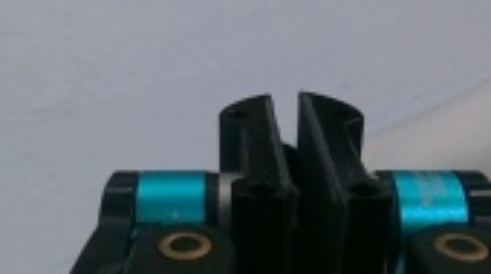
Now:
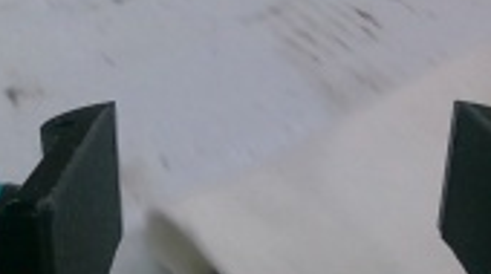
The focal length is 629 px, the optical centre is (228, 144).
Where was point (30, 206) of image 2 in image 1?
on the gripper
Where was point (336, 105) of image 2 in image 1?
out of view
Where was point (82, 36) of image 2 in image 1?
hidden
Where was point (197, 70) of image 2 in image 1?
out of view
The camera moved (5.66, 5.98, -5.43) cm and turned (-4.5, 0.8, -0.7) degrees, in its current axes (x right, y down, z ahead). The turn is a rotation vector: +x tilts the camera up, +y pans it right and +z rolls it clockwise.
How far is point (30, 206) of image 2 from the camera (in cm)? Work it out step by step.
Match in image 1: it moves with the camera, so can't triangulate
Depth by eye ≈ 7.5 cm
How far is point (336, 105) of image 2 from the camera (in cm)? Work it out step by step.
Match in image 1: out of view, so can't triangulate
Depth by eye ≈ 26.3 cm
